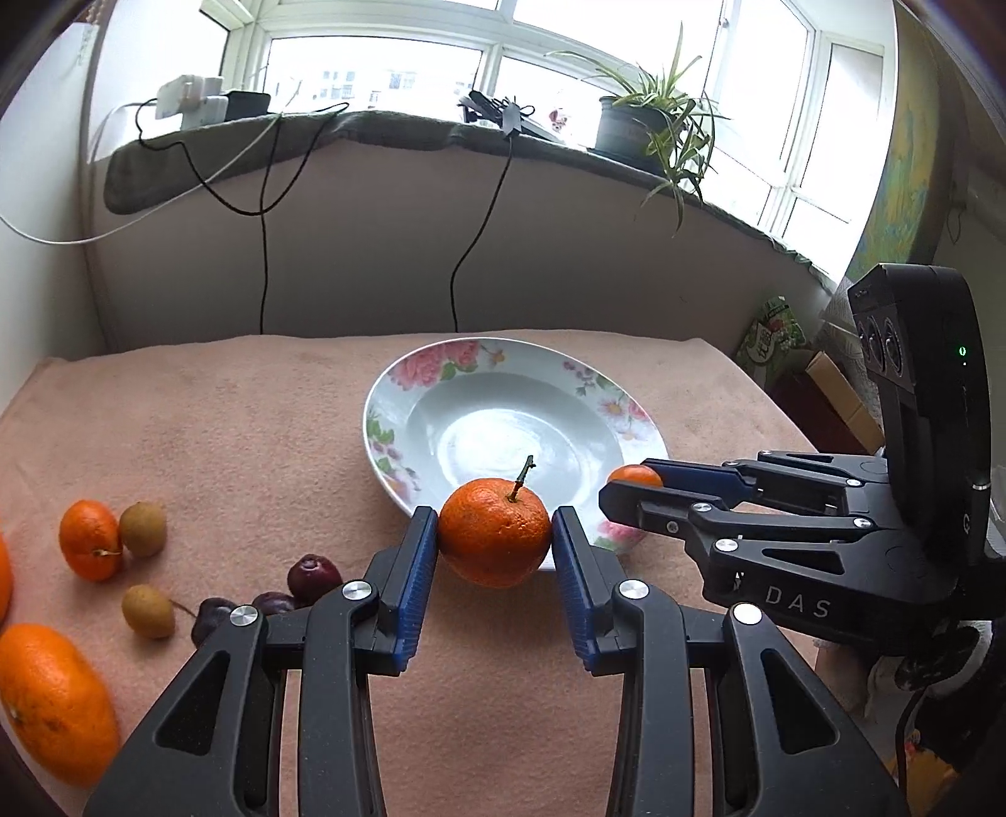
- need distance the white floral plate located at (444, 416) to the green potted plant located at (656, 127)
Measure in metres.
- 0.48 m
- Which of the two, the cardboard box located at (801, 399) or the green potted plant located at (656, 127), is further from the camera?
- the cardboard box
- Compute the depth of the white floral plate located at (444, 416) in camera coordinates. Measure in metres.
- 0.24 m
